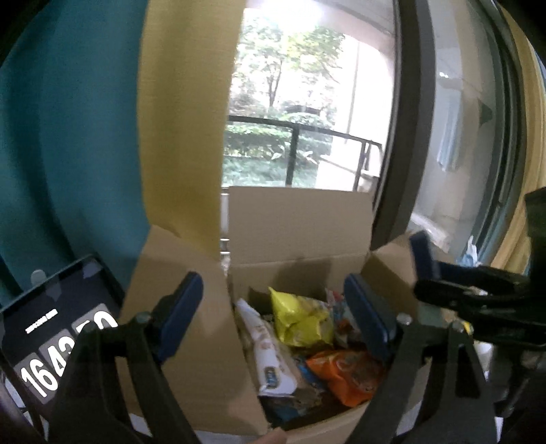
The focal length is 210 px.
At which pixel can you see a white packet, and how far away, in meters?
[264, 352], 0.184 meters

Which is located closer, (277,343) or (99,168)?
(99,168)

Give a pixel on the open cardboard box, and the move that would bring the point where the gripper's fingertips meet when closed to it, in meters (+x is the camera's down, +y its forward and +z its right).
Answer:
(300, 225), offset (-0.026, 0.184, 0.046)

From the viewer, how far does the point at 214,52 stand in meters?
0.127

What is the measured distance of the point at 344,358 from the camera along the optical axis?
22.2 cm

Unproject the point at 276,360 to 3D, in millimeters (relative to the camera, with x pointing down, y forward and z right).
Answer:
(141, 176, 6)

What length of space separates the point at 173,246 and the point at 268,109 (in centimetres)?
134.3

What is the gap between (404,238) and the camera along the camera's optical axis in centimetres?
34.6

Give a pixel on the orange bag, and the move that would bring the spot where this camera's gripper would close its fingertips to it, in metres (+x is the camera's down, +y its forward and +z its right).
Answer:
[345, 376], offset (0.162, 0.066, 0.095)

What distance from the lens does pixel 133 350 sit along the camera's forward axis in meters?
0.051

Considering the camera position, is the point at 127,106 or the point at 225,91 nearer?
the point at 127,106

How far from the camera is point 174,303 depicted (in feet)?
0.268

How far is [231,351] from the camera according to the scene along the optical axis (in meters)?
0.152

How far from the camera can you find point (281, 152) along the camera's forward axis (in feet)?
5.280

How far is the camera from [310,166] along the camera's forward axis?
69.83 inches

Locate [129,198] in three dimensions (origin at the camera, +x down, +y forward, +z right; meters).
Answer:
(-0.020, 0.162, -0.132)

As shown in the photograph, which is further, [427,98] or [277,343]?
[427,98]

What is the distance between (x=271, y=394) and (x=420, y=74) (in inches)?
19.97

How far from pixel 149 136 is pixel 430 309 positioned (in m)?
0.274

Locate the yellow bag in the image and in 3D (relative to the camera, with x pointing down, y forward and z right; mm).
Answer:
(302, 319), at (128, 244, 41)

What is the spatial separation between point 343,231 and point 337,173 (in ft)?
5.653
